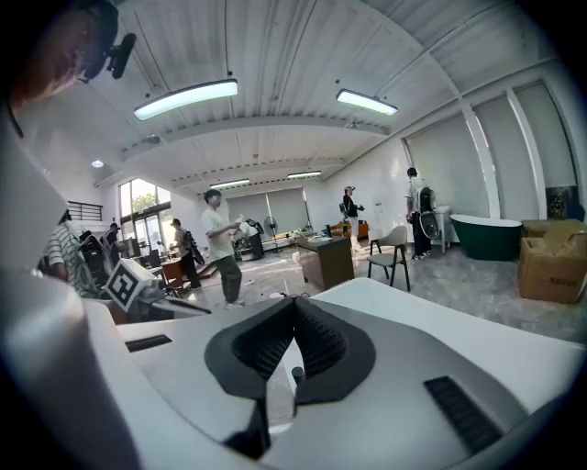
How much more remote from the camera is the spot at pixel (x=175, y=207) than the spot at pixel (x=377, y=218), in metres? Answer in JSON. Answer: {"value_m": 0.7}
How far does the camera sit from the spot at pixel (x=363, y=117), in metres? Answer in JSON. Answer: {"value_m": 2.3}
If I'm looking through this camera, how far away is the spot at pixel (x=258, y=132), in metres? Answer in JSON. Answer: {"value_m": 2.4}
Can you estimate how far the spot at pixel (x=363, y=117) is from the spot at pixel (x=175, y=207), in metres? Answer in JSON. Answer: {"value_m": 6.7}
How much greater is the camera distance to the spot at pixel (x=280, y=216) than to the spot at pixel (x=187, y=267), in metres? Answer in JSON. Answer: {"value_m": 2.4}
